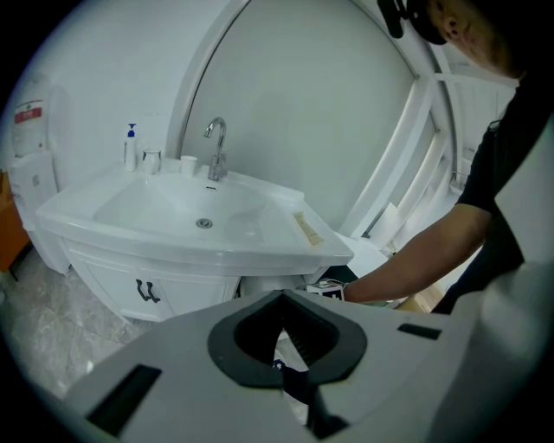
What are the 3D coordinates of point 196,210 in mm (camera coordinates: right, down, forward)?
(-361, -61, 521)

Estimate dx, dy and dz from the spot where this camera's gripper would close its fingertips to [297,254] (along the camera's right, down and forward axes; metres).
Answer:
(0.040, 0.025, 0.220)

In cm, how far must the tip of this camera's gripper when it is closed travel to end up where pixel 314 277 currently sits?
45.0

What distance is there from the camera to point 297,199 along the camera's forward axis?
77.1 cm

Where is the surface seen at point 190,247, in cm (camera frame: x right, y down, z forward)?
(-16.7, 4.3, 21.6)

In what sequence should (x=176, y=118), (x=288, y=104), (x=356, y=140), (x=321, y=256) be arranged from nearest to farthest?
(x=321, y=256), (x=176, y=118), (x=288, y=104), (x=356, y=140)

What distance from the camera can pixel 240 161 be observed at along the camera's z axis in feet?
2.399

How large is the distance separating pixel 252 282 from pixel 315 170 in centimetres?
86.3

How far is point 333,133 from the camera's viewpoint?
0.786 meters

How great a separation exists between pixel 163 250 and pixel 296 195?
69.2cm

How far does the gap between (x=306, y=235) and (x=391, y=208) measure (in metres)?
2.093

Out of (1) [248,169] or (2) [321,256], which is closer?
(2) [321,256]

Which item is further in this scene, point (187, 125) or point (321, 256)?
point (187, 125)

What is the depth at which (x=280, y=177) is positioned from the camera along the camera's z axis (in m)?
0.879

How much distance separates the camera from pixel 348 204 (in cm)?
125.6

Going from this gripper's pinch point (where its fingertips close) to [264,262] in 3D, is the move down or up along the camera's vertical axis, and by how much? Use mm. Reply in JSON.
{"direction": "down", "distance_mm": 38}

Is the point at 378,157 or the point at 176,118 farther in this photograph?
the point at 378,157

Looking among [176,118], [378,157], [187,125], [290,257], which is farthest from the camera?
[378,157]

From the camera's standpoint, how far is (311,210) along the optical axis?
0.676m

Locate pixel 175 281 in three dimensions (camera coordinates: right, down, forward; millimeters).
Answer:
(-294, 163, 297)

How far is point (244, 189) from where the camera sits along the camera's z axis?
61.1cm

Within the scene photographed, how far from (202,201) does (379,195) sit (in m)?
1.430

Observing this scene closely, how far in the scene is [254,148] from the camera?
714 millimetres

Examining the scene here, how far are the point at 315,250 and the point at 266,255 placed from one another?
16.0 centimetres

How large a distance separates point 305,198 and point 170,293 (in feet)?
3.339

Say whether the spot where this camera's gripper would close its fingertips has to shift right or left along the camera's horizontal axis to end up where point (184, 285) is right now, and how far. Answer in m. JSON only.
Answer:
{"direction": "left", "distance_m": 0.288}

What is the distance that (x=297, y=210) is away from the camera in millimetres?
648
